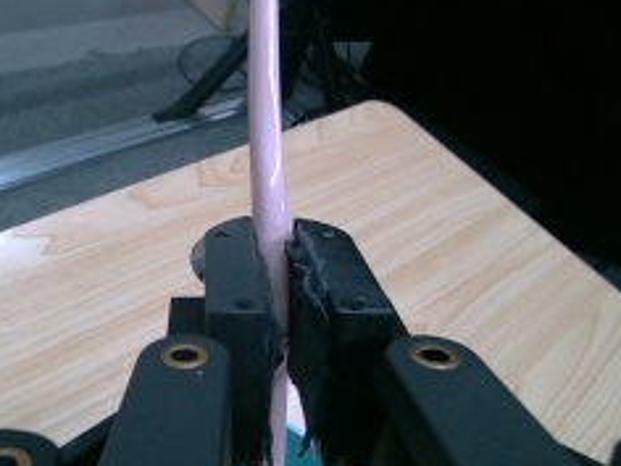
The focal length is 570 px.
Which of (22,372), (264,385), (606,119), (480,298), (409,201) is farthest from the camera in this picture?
(606,119)

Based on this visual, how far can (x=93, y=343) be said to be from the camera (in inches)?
11.48

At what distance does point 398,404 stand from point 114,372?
0.811 feet

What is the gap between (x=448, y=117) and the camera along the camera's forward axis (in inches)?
50.15

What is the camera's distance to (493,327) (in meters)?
0.402

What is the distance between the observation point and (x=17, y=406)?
255 mm

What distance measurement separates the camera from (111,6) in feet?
5.629

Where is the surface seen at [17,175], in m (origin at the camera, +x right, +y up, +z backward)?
(-0.628, 0.127, -1.144)

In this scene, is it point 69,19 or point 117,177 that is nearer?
point 117,177

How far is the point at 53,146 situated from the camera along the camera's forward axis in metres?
1.239

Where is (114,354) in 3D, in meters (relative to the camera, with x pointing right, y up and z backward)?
(-0.105, -0.065, -0.292)

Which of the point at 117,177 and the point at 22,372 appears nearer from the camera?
the point at 22,372

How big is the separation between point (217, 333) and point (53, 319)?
252mm

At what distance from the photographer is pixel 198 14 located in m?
1.848

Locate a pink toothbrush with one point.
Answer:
(264, 143)

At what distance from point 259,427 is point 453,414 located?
28 mm

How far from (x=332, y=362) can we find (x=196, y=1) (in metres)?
1.997

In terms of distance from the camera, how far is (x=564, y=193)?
40.89 inches
